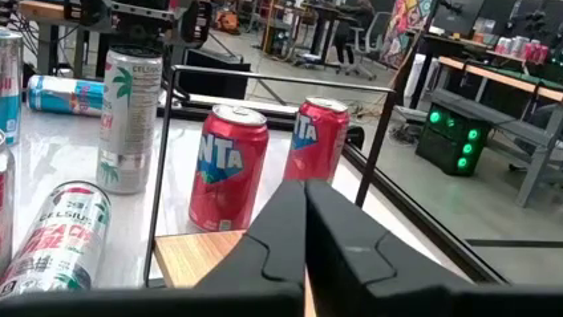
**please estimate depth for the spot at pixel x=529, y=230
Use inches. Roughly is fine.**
116 in

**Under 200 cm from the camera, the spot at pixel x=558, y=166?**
no

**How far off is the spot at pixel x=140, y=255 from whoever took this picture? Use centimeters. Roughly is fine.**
38 cm

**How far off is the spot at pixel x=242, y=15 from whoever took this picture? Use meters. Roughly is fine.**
5.03 m

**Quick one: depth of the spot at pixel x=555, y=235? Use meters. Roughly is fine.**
2.95 m

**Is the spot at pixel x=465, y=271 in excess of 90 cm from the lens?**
no

